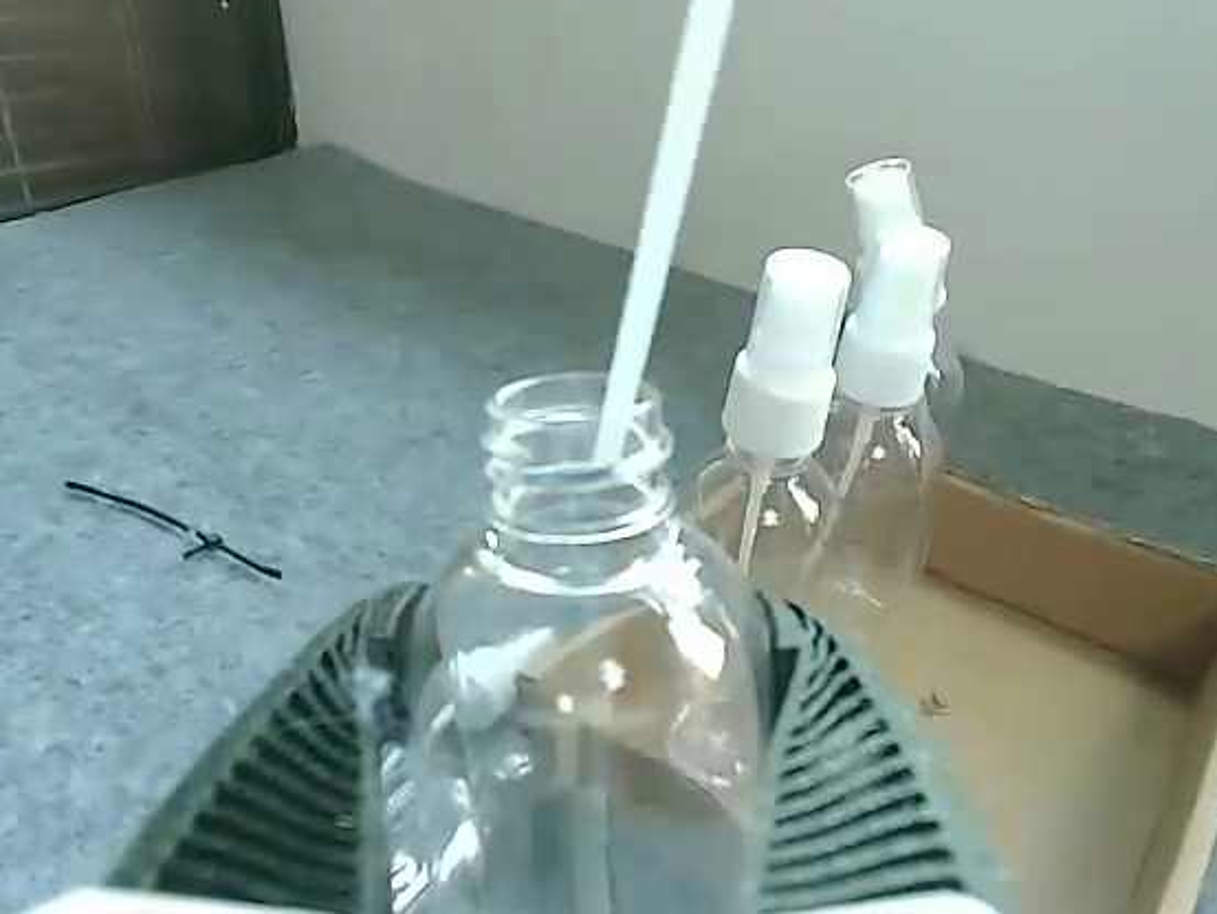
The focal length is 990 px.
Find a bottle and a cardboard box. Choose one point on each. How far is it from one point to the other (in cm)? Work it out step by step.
Bottle: pixel (586, 703), depth ≈ 9.8 cm
Cardboard box: pixel (1079, 664), depth ≈ 30.8 cm
Difference across the image ≈ 15.2 cm
Depth difference = 30.8 - 9.8 = 21.0 cm
Total distance = sqrt(difference across the image^2 + depth difference^2) = sqrt(15.2^2 + 21.0^2) = 25.9 cm
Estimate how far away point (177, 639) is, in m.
0.311
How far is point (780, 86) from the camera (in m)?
0.487
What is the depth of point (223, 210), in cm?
62.5
